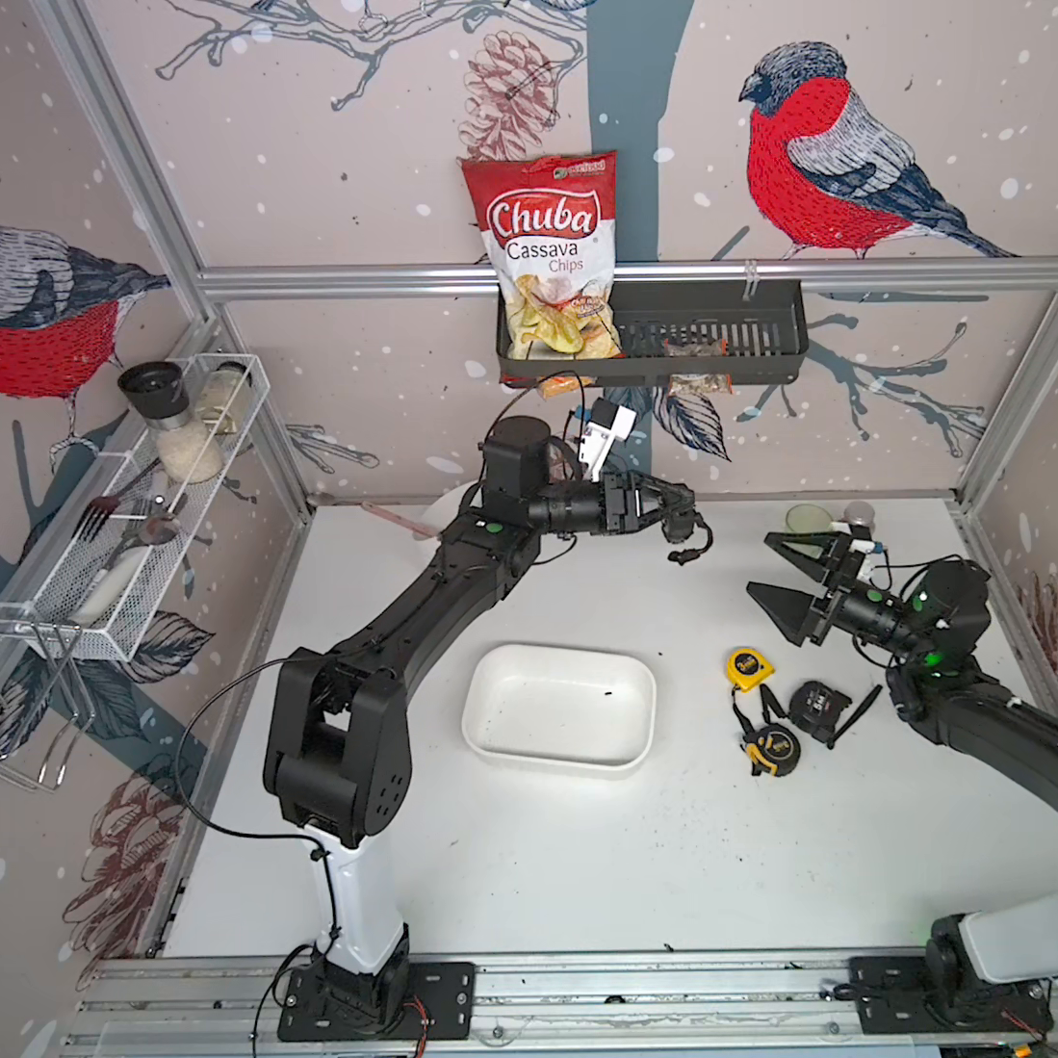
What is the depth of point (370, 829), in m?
0.51
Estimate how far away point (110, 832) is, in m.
0.80
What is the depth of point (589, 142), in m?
0.86
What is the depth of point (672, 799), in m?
0.90
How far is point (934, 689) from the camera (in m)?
0.66
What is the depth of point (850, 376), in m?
1.13
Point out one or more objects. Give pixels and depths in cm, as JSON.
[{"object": "red cassava chips bag", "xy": [551, 217], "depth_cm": 82.9}, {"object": "metal fork", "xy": [101, 509], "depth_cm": 72.0}, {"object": "white wire rack", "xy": [98, 585], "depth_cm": 70.3}, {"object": "pink utensil handle", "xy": [387, 514], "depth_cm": 102.4}, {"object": "black lid jar", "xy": [188, 453], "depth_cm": 79.2}, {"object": "metal spoon", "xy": [154, 529], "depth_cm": 71.9}]
